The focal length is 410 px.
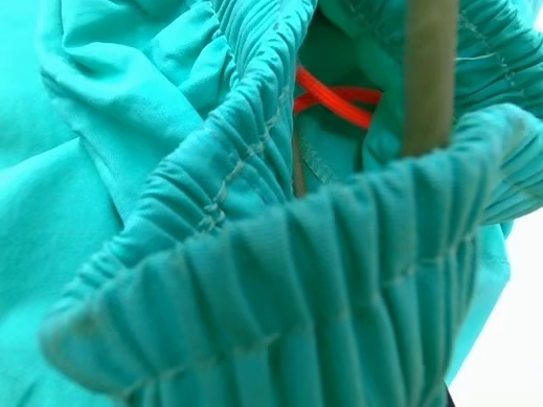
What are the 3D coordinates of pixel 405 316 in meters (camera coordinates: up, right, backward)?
(-0.018, 0.022, -0.066)

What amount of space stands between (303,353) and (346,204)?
0.024 metres

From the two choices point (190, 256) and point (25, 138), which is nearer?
point (190, 256)

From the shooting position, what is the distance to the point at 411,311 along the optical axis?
2.61 inches

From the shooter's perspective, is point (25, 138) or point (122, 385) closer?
point (122, 385)

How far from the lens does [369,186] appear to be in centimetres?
6.2

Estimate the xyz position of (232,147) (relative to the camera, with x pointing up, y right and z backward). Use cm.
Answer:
(1.0, -0.7, -7.5)

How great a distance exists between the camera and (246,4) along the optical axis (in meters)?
0.106

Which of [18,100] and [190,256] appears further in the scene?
[18,100]

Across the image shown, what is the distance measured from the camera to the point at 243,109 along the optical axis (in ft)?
0.249

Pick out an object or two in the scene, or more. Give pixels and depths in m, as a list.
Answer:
- gathered waistband [298, 277]: 0.062 m

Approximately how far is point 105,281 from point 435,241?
0.053m

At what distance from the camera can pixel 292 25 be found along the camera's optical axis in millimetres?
91

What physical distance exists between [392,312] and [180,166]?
0.044m

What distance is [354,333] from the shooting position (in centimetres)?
6.5

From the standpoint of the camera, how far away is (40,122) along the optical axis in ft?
0.412

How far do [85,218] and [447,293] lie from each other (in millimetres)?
98

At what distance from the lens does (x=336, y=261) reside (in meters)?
0.062
